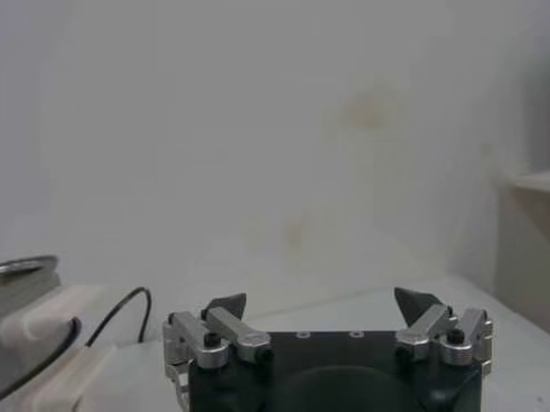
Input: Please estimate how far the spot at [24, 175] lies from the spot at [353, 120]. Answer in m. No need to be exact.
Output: 0.56 m
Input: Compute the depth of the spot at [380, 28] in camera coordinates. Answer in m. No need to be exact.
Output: 0.59 m
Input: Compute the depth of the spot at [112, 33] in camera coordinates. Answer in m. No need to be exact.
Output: 0.61 m
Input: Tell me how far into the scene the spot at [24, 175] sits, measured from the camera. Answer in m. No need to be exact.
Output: 0.65 m
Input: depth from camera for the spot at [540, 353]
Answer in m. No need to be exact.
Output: 0.38 m
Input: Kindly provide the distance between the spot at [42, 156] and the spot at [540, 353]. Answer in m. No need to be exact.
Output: 0.77 m
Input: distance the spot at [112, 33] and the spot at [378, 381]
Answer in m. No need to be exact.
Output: 0.66 m
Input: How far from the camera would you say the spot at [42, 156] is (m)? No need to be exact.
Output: 0.64 m
